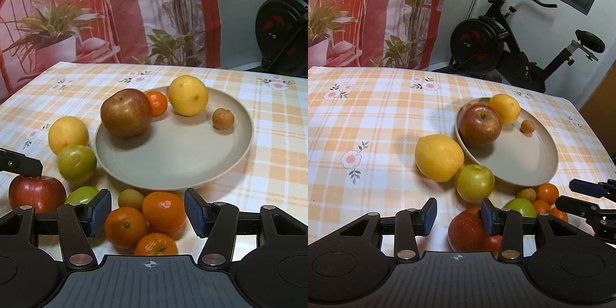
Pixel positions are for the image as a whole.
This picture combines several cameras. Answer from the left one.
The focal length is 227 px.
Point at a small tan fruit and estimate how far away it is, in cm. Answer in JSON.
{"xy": [130, 198], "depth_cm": 20.9}
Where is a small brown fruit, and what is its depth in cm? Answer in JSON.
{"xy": [222, 118], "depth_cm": 27.0}
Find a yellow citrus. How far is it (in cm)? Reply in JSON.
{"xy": [187, 95], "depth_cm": 28.1}
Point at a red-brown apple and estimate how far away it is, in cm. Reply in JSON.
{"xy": [125, 113], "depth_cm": 26.8}
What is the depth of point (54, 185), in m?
0.206
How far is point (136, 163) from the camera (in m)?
0.271
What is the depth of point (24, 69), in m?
0.643
